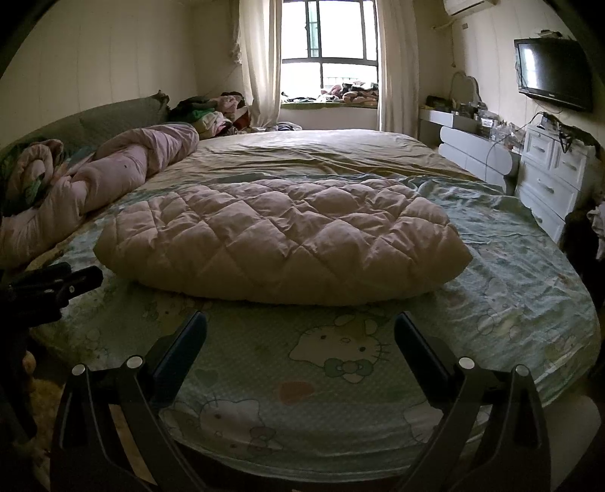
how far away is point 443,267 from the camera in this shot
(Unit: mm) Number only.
246

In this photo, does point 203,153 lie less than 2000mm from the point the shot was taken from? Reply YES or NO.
YES

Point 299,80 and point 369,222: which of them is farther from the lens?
point 299,80

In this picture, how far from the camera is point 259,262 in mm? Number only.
277

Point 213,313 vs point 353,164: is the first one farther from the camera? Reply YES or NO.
NO

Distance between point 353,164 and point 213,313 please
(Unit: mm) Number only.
696

